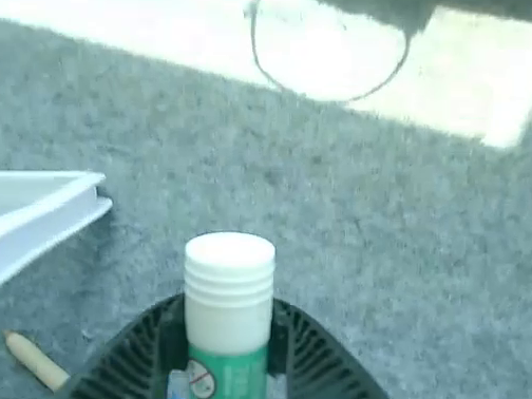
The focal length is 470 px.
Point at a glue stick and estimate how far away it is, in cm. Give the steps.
Pixel: (229, 265)
Edges: (189, 353), (266, 353)
Size in pixels = 266 - 189 = 77 px
True size ≈ 1.9 cm
Distance from the camera = focal length * true size / size in pixels = 470 * 1.9 / 77 = 11.6 cm
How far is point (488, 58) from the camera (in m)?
0.282
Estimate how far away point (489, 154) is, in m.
0.269
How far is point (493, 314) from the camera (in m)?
0.248
